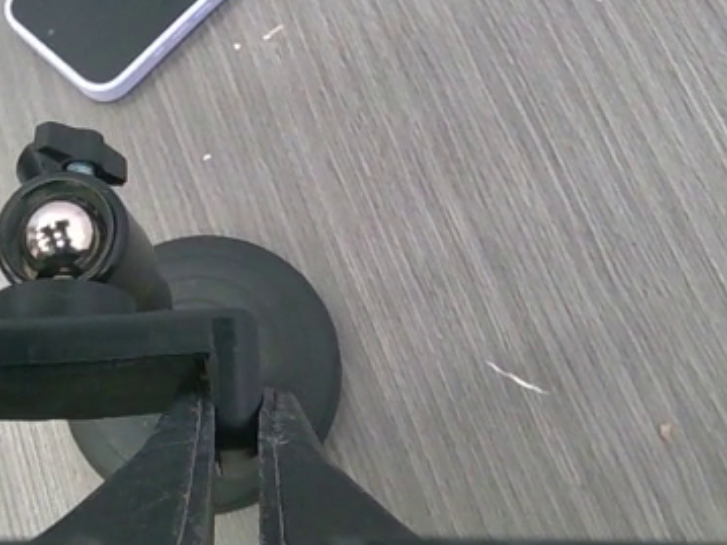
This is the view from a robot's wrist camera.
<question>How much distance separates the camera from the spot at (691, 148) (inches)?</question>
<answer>13.8</answer>
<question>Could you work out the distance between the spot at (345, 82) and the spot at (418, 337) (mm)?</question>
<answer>119</answer>
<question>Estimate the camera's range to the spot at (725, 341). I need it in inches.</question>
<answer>12.9</answer>
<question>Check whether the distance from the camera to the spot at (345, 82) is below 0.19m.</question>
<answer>nope</answer>
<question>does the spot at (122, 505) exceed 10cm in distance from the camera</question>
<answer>nope</answer>
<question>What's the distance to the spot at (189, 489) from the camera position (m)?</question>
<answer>0.091</answer>
